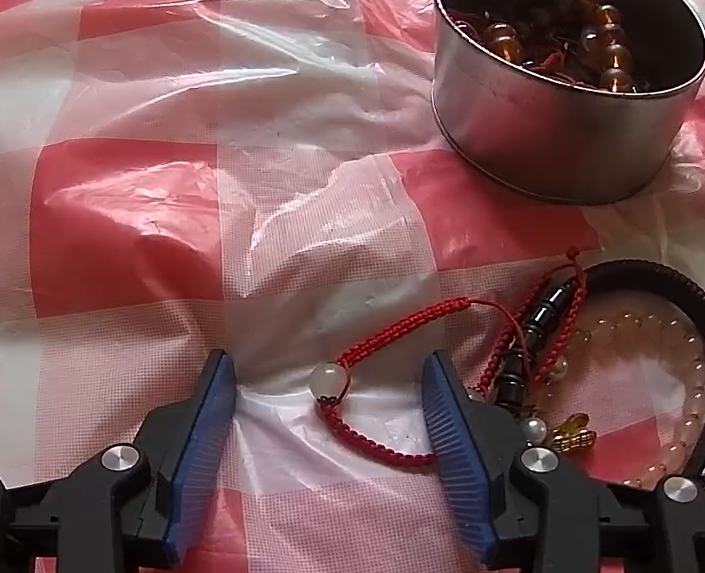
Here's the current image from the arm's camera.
red-and-white checked plastic sheet (x, y) ... (135, 215)
3D distance between pixel (595, 334) and pixel (315, 122) ... 109 millimetres
depth of pixel (407, 0) ... 196 millimetres
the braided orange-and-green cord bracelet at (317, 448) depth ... Not in frame
